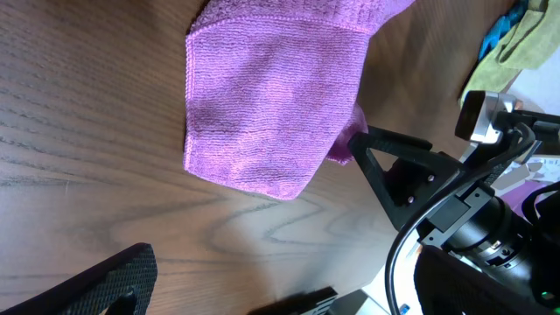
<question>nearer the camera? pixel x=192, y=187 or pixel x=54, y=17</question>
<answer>pixel x=54, y=17</answer>
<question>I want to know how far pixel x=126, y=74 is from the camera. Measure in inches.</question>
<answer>approx. 6.2 in</answer>
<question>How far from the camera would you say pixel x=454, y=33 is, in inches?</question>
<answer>approx. 15.9 in</answer>
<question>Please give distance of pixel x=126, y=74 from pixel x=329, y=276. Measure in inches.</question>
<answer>approx. 22.9 in</answer>
